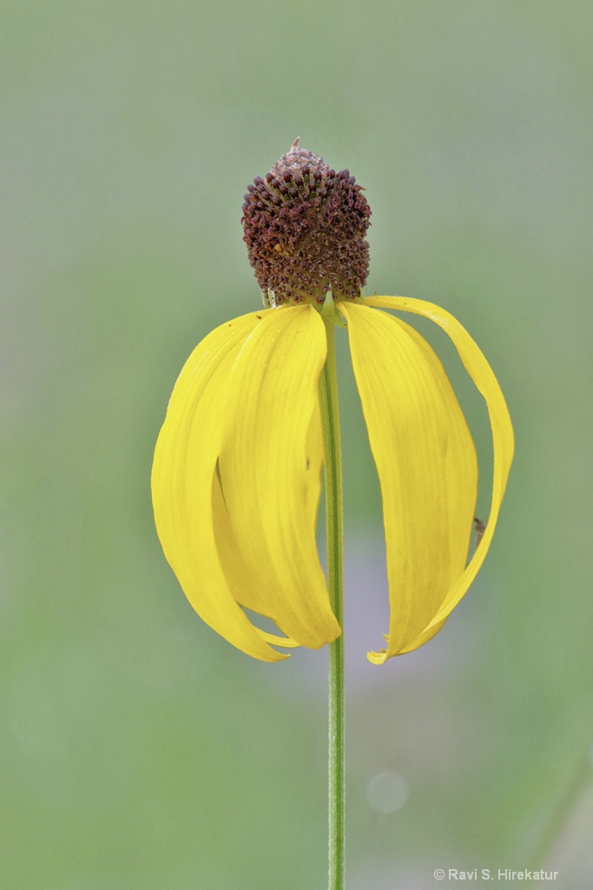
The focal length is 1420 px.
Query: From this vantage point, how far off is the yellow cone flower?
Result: 5.9 inches
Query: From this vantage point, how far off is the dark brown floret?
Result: 6.6 inches
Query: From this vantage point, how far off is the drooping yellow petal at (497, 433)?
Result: 6.1 inches
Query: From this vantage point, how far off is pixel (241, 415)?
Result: 6.0 inches
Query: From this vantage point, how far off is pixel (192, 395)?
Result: 6.2 inches
